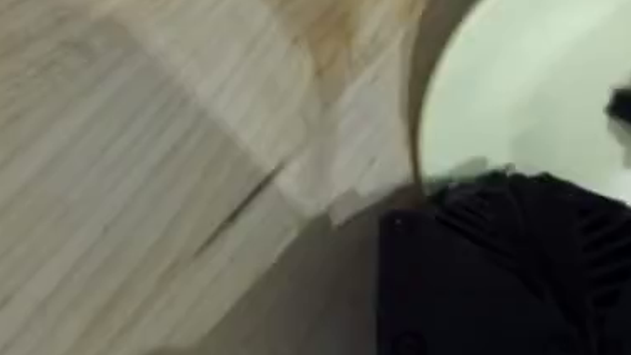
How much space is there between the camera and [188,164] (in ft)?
0.434

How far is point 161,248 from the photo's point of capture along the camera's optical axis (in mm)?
130

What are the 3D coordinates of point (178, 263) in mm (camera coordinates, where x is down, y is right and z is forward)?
(18, -29, 134)

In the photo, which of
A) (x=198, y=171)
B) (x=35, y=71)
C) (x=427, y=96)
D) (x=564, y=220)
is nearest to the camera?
(x=35, y=71)

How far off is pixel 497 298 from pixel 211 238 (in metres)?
0.065

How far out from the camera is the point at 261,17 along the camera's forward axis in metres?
0.141

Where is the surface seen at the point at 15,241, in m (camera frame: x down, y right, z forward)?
(0.011, -0.051, 0.110)

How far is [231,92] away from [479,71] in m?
0.079

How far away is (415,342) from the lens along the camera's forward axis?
0.425 feet

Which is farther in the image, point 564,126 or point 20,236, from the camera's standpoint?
point 564,126

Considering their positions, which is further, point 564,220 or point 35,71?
point 564,220

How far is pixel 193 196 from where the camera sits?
0.134 metres

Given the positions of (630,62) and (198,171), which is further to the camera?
(630,62)

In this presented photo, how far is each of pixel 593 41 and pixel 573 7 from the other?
1.3 cm

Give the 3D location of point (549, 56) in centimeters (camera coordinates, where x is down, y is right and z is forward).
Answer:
(-3.7, 7.2, 18.0)

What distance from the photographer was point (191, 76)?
13.0cm

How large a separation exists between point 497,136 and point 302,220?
0.070m

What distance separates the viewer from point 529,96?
18.3 centimetres

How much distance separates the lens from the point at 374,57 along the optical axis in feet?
0.554

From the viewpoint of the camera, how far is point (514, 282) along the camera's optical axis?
0.453 ft

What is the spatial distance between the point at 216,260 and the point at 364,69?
0.066 metres

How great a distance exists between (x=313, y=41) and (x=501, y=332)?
0.082 metres

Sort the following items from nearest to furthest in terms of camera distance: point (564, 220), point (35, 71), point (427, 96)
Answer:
1. point (35, 71)
2. point (564, 220)
3. point (427, 96)
